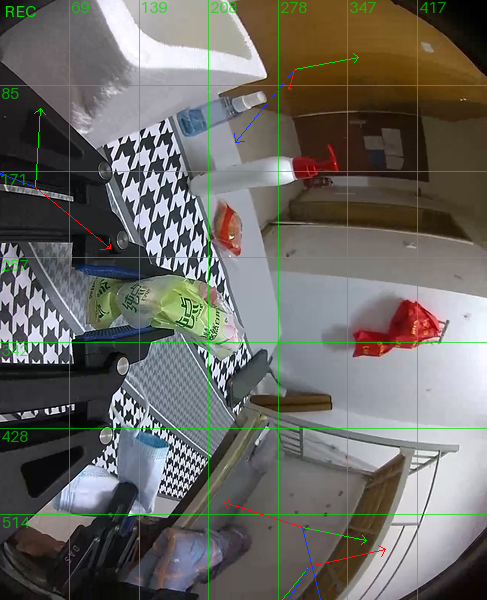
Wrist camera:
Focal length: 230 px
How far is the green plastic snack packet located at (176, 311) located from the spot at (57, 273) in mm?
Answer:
Just about 165 millimetres.
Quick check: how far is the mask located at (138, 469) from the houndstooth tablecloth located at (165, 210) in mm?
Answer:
Around 284 millimetres.
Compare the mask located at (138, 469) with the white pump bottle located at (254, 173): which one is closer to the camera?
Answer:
It's the mask.
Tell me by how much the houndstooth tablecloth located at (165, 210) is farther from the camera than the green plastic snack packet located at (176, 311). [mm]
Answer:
Roughly 182 millimetres.
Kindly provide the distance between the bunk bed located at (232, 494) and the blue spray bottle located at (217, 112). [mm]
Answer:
Just about 1858 millimetres.
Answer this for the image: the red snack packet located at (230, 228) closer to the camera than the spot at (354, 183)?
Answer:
Yes.
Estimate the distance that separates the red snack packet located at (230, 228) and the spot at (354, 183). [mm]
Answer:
I'd say 3575 millimetres.
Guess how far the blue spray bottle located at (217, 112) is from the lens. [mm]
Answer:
It's roughly 231 millimetres from the lens.
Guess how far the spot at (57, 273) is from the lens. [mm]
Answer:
Its depth is about 174 millimetres.
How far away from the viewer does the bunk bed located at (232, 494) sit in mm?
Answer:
About 1192 millimetres from the camera.
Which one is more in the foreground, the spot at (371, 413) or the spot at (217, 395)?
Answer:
The spot at (217, 395), it seems.
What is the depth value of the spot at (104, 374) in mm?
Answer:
I'd say 68 millimetres.
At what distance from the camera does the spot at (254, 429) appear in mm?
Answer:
1325 millimetres.
